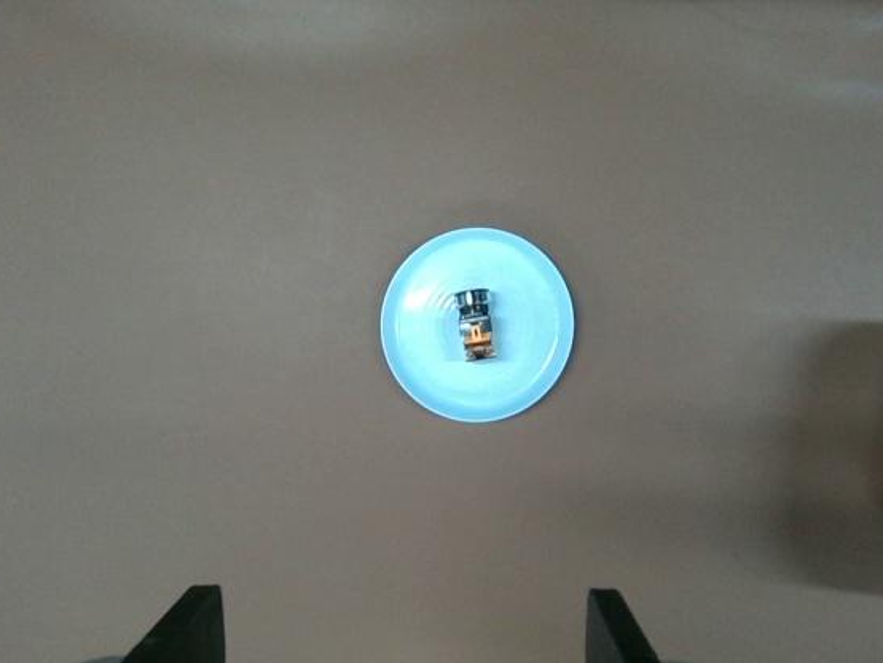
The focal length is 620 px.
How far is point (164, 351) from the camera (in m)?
0.65
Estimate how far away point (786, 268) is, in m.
0.58
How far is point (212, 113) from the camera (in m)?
0.62
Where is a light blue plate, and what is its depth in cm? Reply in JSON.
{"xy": [496, 262], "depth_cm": 59.5}
